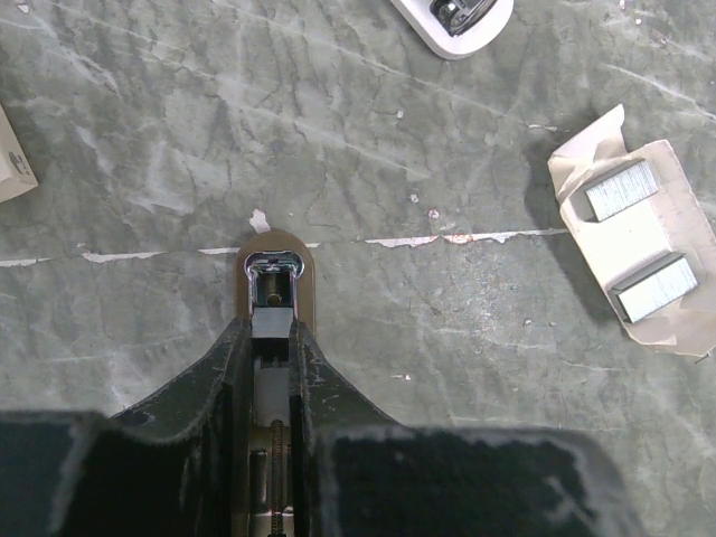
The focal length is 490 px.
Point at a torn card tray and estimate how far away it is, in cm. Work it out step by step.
Location: (661, 226)
Endpoints: (586, 128), (710, 349)
Size in pixels = sqrt((710 - 586)^2 + (349 - 128)^2) = 253 px
Real size: about 8.2 cm
Depth = focal length * real size / size in pixels = 490 * 8.2 / 253 = 15.9 cm
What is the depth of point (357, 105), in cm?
16.4
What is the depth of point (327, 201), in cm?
16.7
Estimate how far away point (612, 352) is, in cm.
17.5
